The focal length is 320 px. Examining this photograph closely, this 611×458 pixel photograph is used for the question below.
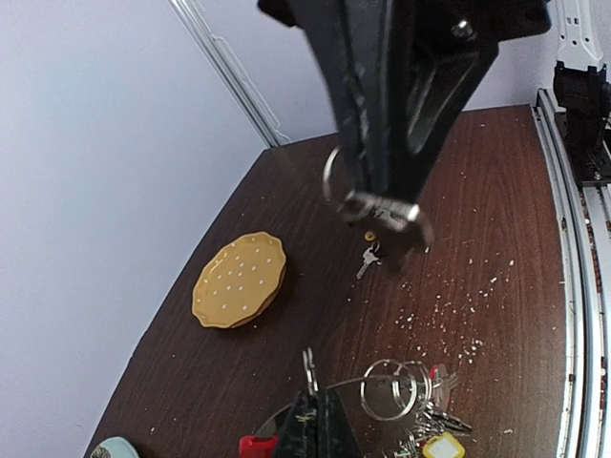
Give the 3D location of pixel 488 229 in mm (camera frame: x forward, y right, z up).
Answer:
(387, 232, 12)

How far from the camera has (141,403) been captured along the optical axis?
0.46m

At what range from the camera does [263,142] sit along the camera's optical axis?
91.2 centimetres

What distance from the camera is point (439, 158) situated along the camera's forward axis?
0.53 meters

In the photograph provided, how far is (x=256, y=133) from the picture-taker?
88.8 centimetres

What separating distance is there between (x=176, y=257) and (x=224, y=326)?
28.4 cm

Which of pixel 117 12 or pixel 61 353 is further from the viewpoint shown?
pixel 117 12

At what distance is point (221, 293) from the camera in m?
0.54

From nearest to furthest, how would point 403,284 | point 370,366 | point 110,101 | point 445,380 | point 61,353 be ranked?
point 445,380, point 370,366, point 403,284, point 61,353, point 110,101

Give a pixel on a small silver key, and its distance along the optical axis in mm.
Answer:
(382, 206), 79 mm

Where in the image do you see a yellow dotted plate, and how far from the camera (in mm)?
[240, 279], 542 mm

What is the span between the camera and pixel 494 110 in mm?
547

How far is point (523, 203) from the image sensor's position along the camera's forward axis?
38.1 centimetres

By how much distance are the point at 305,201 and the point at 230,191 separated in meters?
0.28

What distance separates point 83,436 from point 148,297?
33.7 cm

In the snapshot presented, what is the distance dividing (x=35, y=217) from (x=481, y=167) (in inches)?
30.38

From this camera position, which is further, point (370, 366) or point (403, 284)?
point (403, 284)

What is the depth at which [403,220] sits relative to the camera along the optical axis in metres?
0.08

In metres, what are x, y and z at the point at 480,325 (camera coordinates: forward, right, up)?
(0.312, 0.182, -0.096)
